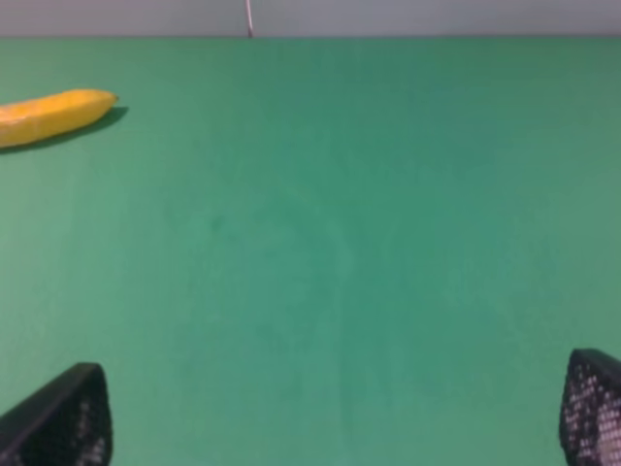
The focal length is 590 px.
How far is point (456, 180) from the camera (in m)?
0.525
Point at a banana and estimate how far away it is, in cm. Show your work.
Position in the image: (33, 120)
Edges: (52, 95), (61, 133)
Apparent span = √((61 - 52)² + (133 - 95)²) = 39 px
True span ≈ 3.4 cm
Distance = focal length · true span / apparent span = 590 · 3.4 / 39 = 51.4 cm
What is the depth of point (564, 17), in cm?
66.8
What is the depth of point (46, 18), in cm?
65.0
